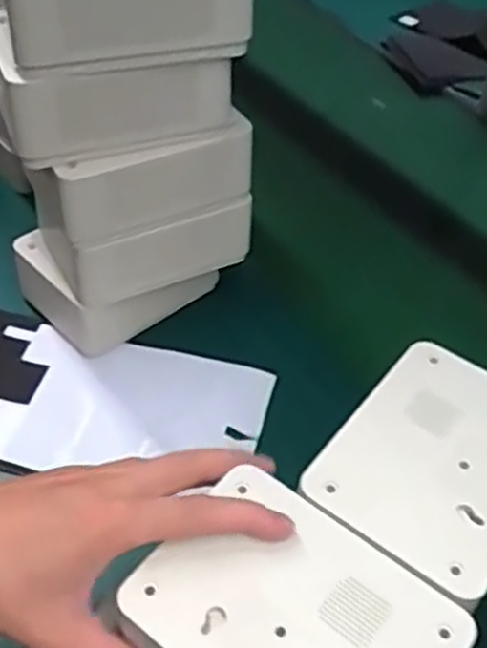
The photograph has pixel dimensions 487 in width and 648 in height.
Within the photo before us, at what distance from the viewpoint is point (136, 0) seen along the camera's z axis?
403 mm

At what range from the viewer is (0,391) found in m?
0.531

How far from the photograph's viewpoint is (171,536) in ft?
1.107

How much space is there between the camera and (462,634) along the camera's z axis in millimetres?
329

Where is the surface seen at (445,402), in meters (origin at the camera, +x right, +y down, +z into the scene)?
(0.114, 0.045, 0.418)

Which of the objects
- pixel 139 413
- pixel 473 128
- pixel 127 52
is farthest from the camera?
pixel 473 128

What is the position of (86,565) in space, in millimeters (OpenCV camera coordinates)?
(-70, 108, 318)

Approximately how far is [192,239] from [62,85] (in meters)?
0.146

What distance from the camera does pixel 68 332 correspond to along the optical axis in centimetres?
58.9

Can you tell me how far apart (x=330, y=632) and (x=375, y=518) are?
65mm

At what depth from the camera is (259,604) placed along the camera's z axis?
331 mm

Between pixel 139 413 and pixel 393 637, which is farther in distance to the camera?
pixel 139 413

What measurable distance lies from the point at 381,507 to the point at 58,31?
1.004 ft

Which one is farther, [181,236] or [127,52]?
[181,236]

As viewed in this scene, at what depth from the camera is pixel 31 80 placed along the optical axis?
16.40 inches

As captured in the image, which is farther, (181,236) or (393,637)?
(181,236)

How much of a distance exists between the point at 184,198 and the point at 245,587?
0.889ft

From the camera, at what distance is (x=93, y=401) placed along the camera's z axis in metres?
0.552

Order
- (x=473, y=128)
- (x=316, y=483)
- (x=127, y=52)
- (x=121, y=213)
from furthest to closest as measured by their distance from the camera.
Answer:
(x=473, y=128) > (x=121, y=213) > (x=127, y=52) > (x=316, y=483)

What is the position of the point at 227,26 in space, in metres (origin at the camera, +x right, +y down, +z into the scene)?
(-0.010, -0.171, 0.429)

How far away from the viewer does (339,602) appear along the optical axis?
0.335 m

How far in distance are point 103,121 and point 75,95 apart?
0.95 inches

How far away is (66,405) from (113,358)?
0.052 meters
